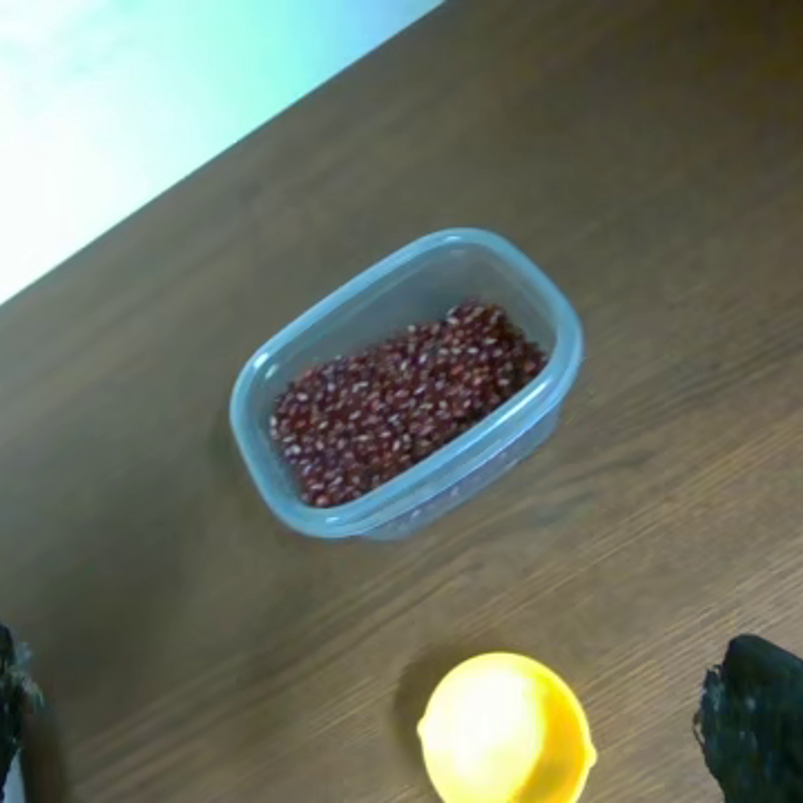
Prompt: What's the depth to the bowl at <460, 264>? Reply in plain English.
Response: That's 0.366 m.

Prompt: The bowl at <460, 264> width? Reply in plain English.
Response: Best guess: 0.161 m.

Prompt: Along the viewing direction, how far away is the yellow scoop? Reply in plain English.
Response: Somewhere near 0.289 m.

